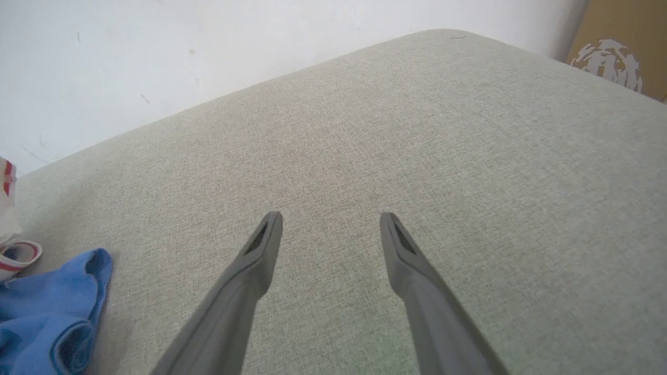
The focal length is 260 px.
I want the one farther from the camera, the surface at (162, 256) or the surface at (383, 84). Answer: My answer is the surface at (383, 84).
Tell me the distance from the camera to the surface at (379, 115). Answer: It's about 236 millimeters away.
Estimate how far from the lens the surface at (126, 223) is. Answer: Around 199 millimeters.
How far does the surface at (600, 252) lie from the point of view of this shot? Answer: It's 126 millimeters away.
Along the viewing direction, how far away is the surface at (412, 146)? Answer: 200 millimeters from the camera.
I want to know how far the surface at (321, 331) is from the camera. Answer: It's roughly 127 millimeters from the lens.
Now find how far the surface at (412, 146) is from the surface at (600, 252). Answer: It's about 125 millimeters.
